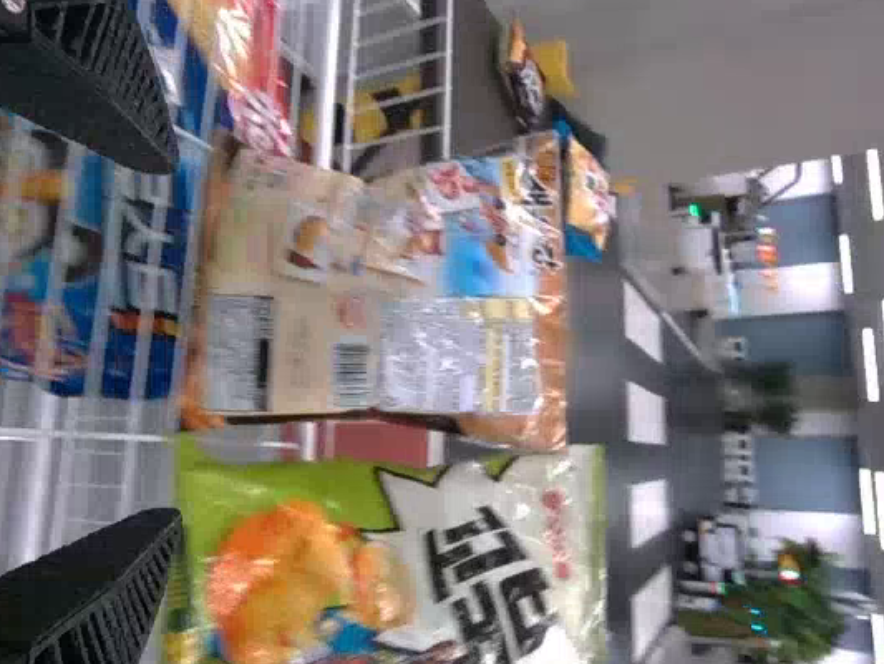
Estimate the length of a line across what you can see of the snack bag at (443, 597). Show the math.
Actual size ≈ 19.9 cm
Edge pixels: (190, 587), (601, 604)
Size in pixels = sqrt((601 - 190)^2 + (604 - 587)^2) = 411 px
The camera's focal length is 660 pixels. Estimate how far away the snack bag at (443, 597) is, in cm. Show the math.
Depth = focal length * actual size / size in pixels = 660 * 19.9 / 411 = 32.0 cm
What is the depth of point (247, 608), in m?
0.303
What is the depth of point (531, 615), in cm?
31.5
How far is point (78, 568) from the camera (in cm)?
12.8
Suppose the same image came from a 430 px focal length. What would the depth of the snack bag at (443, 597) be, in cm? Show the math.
Depth = focal length * actual size / size in pixels = 430 * 19.9 / 411 = 20.8 cm
